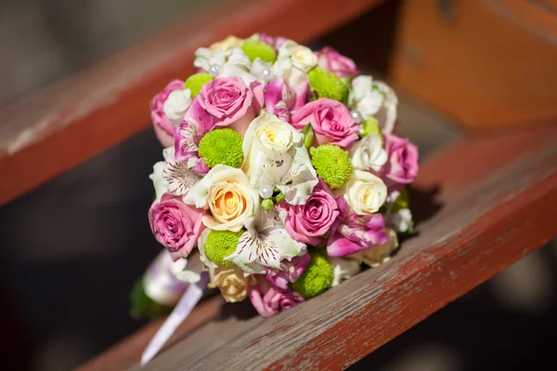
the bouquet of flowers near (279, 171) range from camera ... 26.7 inches
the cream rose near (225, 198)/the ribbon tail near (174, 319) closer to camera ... the cream rose
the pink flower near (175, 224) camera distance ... 27.2 inches
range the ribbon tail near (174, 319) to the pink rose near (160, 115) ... 7.3 inches
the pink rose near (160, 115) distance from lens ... 29.6 inches
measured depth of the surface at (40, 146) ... 35.1 inches
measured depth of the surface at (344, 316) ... 25.9 inches
